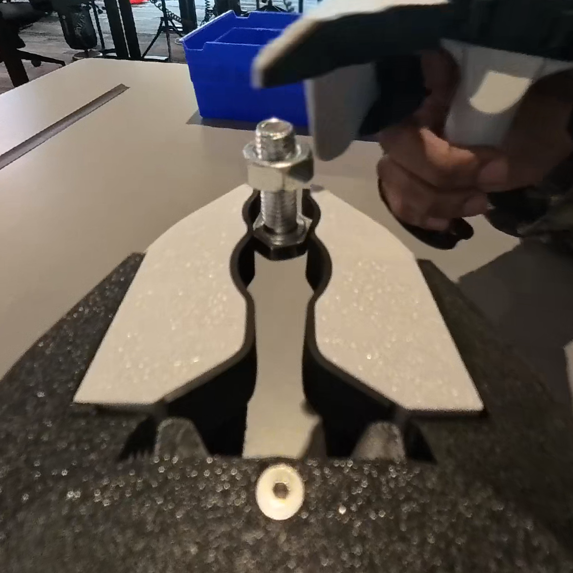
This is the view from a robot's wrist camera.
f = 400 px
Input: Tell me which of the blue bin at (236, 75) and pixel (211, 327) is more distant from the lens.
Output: The blue bin at (236, 75)
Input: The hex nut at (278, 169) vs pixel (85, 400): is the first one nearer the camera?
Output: No
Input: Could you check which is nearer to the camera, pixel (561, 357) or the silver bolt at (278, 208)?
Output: The silver bolt at (278, 208)
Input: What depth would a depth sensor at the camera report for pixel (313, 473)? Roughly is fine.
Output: About 0.06 meters
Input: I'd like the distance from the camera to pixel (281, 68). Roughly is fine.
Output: About 0.10 meters
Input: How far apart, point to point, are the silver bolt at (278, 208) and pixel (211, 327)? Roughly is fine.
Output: About 0.04 meters
